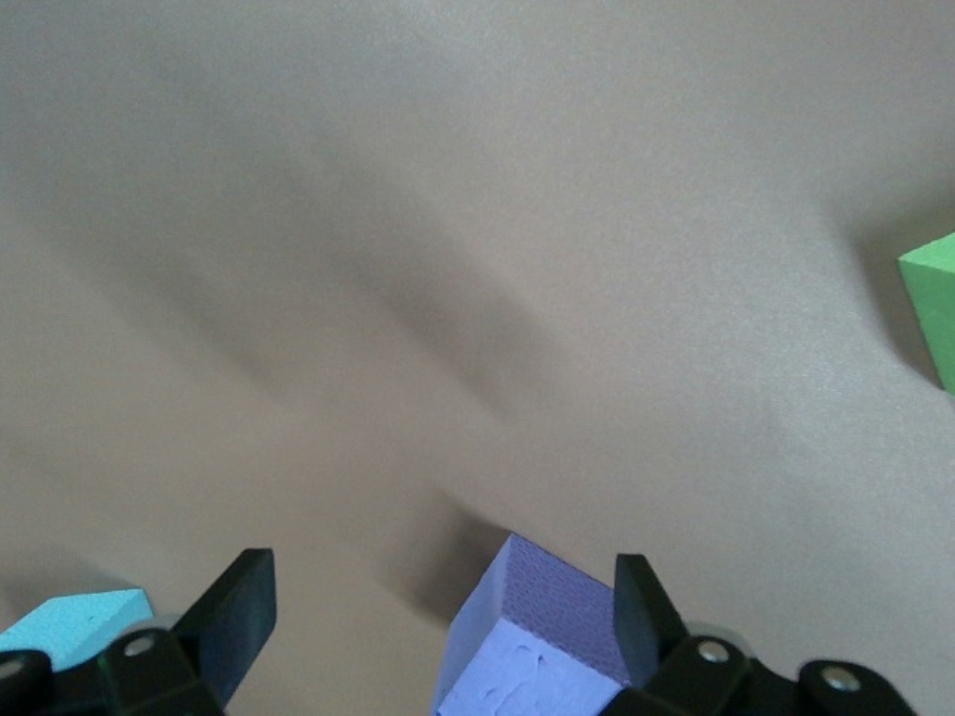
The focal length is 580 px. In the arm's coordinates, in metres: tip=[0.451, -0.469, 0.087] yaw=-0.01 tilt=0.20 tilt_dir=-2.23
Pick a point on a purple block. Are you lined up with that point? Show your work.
Purple block: pixel (531, 648)
Going straight down, the gripper lands at: (485, 451)
Offset right in the image ≈ 0.024 m
Offset up in the image ≈ -0.053 m
Image right, in the arm's axes = (cos(yaw), sin(yaw)) = (cos(-0.01), sin(-0.01)) = (1.000, -0.010)
Image up, in the arm's axes = (-sin(yaw), cos(yaw)) = (0.010, 1.000)
Move = offset right · image right + offset up · image up = 0.024 · (1.000, -0.010) + (-0.053) · (0.010, 1.000) = (0.023, -0.053) m
Target = tip + move = (0.451, -0.469) + (0.023, -0.053) = (0.474, -0.522) m
Length of the move = √(0.023² + (-0.053)²) = 0.058 m
Lined up (within 0.02 m)? 0.058 ≥ 0.02, so no
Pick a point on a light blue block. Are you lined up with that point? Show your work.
Light blue block: pixel (70, 627)
Going straight down, the gripper lands at: (485, 451)
Offset right in the image ≈ -0.202 m
Offset up in the image ≈ -0.089 m
Image right, in the arm's axes = (cos(yaw), sin(yaw)) = (cos(-0.01), sin(-0.01)) = (1.000, -0.010)
Image up, in the arm's axes = (-sin(yaw), cos(yaw)) = (0.010, 1.000)
Move = offset right · image right + offset up · image up = -0.202 · (1.000, -0.010) + (-0.089) · (0.010, 1.000) = (-0.203, -0.087) m
Target = tip + move = (0.451, -0.469) + (-0.203, -0.087) = (0.248, -0.556) m
Length of the move = √((-0.203)² + (-0.087)²) = 0.221 m
Lined up (within 0.02 m)? 0.221 ≥ 0.02, so no
